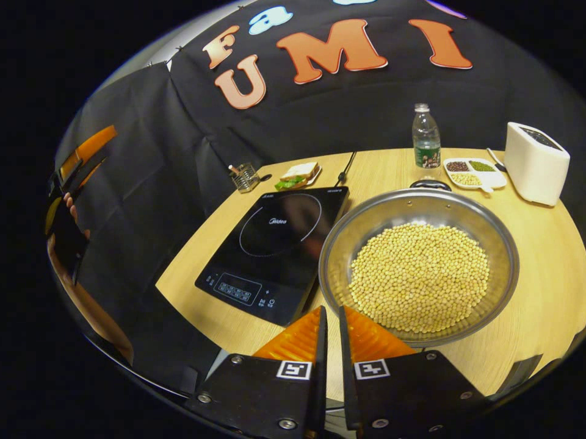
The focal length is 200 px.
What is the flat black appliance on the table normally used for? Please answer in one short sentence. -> It is normally used for heating cookware to cook food.
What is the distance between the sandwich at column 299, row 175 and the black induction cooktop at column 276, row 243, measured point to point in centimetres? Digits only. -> 29.1
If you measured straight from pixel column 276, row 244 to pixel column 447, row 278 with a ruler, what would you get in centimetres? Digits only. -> 26.8
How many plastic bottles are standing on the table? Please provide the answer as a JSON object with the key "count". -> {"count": 1}
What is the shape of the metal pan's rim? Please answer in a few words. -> Round
